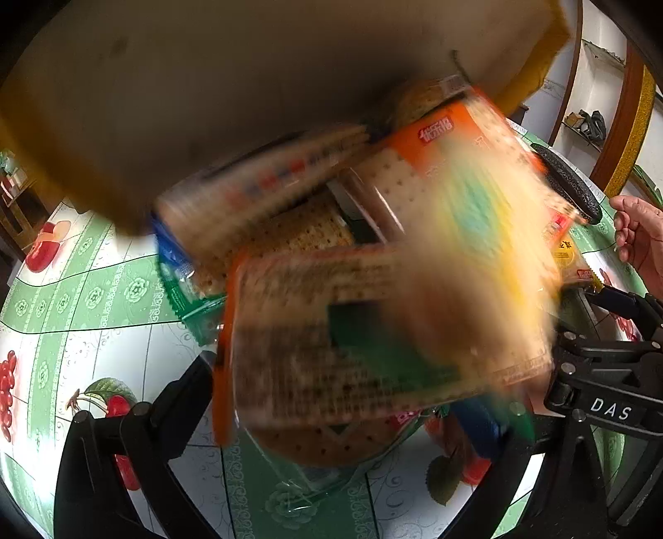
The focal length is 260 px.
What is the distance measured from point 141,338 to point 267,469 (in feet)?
0.334

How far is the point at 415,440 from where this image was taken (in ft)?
0.298

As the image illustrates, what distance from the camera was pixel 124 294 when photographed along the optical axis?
5.27 inches

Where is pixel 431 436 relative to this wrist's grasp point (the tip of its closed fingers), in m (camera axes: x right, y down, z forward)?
(0.045, 0.035, -0.040)

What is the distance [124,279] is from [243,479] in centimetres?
15.5

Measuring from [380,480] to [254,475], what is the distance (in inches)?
2.10

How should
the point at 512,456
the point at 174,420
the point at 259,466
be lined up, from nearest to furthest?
1. the point at 512,456
2. the point at 174,420
3. the point at 259,466

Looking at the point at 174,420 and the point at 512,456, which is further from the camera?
the point at 174,420

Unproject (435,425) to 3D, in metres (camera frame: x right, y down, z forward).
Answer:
(0.047, 0.065, 0.092)

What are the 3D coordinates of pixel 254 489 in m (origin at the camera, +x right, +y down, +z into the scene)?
(-0.032, 0.089, 0.077)

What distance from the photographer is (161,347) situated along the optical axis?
115 mm

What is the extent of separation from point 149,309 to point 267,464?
0.113 m

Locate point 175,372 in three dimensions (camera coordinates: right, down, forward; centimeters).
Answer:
(-7.9, 4.8, 10.7)

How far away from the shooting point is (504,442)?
0.163ft

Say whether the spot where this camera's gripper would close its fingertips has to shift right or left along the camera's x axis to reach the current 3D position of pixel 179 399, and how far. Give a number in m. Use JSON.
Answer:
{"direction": "left", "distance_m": 0.051}

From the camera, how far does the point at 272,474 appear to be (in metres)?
0.082

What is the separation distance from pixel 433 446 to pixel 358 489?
0.038 meters

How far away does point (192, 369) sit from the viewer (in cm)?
8.8

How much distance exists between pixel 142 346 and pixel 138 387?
2.4 cm

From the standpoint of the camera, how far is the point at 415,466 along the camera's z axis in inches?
3.28

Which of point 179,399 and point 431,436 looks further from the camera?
point 431,436

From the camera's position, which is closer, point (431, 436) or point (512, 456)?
point (512, 456)

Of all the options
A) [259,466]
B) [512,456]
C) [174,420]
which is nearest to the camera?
[512,456]

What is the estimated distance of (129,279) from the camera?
142 mm

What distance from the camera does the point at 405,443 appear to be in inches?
3.55

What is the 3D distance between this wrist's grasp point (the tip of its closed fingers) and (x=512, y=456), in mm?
102
